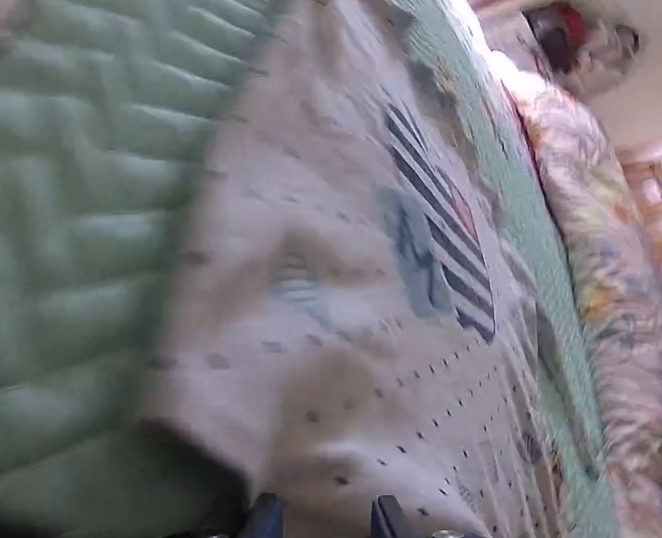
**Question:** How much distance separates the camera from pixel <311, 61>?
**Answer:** approx. 25.2 centimeters

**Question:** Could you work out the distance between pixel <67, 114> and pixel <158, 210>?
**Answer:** approx. 3.5 centimeters

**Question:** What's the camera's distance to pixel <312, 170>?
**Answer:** approx. 22.0 centimeters

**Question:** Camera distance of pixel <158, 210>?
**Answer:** approx. 14.8 centimeters

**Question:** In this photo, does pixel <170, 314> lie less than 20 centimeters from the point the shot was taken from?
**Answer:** yes

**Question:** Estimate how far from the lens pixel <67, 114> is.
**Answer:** approx. 12.7 centimeters

